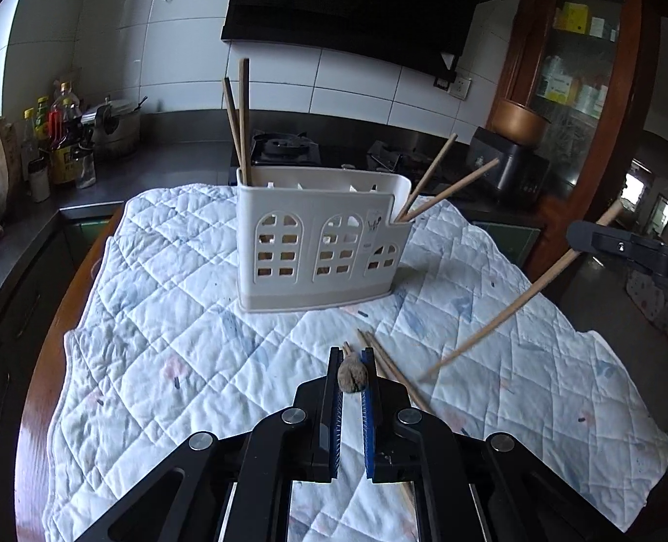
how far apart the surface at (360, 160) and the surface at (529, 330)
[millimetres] Roughly 796 millimetres.
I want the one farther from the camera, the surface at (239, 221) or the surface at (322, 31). The surface at (322, 31).
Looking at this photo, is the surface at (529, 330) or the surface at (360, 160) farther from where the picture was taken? The surface at (360, 160).
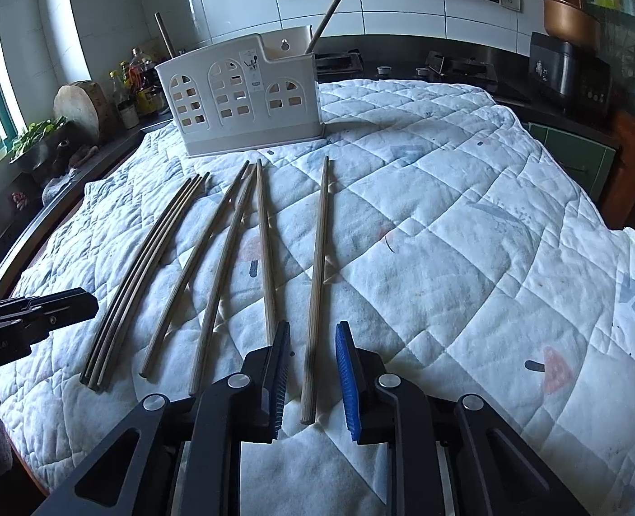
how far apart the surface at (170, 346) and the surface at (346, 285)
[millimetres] Roughly 114 millimetres.
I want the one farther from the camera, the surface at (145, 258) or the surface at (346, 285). The surface at (145, 258).
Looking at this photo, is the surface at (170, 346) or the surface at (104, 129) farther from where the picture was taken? The surface at (104, 129).
